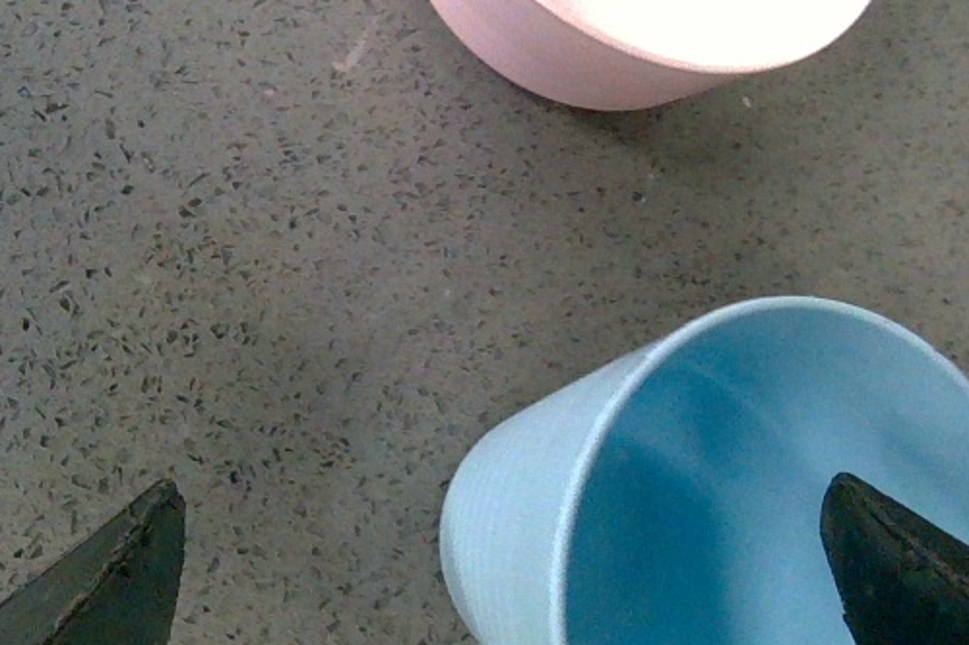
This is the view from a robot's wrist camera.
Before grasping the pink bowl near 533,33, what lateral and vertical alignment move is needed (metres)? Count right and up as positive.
(+0.012, +0.042)

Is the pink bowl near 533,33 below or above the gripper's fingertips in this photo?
above

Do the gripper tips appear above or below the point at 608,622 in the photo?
above

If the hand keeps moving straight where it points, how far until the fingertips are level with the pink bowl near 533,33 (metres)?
0.094

